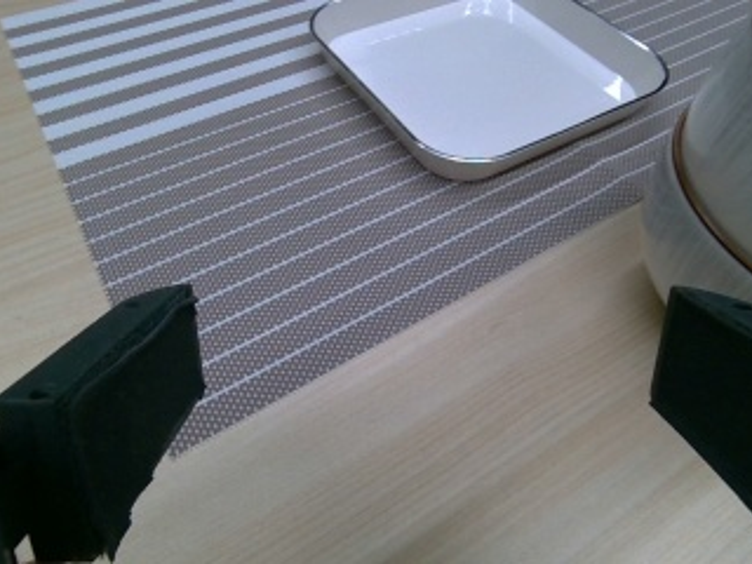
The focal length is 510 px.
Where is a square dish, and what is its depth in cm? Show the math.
Location: (489, 76)
Endpoints: (356, 90), (659, 90)
Size in pixels = 659 − 356 = 303 px
Physical size ≈ 15.8 cm
Distance = focal length × physical size ÷ size in pixels = 510 × 15.8 ÷ 303 = 26.6 cm
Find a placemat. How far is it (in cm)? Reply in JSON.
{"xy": [250, 193], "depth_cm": 22.8}
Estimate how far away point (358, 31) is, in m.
0.30
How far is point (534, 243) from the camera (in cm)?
21.7
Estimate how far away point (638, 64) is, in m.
0.27
